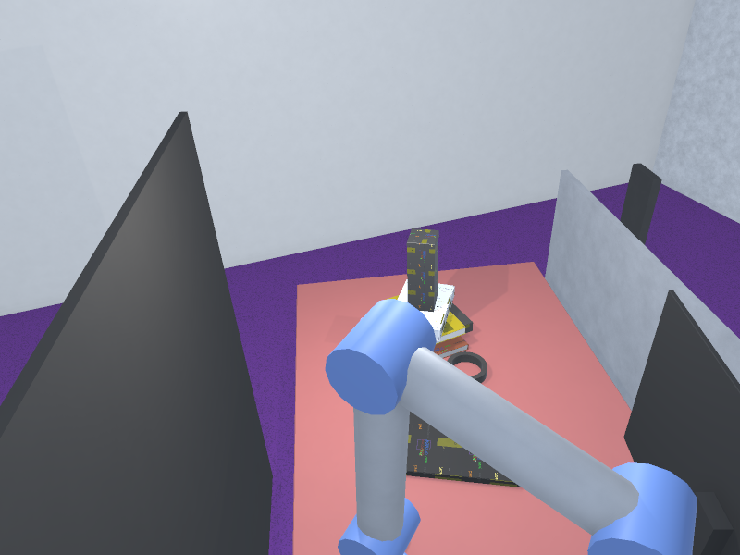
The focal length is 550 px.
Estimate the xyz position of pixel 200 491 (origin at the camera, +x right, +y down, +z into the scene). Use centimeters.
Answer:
(-36.9, 46.5, 120.4)

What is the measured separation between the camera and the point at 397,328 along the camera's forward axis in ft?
2.011

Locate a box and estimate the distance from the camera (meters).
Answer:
(423, 268), 1.347 meters

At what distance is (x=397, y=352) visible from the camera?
593mm

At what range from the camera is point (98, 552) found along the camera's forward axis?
719 mm

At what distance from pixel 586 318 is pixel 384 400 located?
1.114 meters

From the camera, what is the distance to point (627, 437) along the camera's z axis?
3.488ft

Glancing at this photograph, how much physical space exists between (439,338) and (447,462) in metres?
0.327

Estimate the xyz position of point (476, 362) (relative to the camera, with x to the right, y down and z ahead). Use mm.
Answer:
(267, 212, 1388)

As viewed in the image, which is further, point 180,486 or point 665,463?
point 180,486

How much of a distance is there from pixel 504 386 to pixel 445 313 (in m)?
0.229

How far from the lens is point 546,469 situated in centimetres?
57.0

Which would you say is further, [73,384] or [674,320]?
[674,320]

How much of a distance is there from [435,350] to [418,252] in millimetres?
268

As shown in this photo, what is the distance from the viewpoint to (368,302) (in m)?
1.635

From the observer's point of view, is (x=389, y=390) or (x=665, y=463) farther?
(x=665, y=463)

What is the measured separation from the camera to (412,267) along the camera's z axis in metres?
1.353

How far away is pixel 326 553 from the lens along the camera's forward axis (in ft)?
3.304
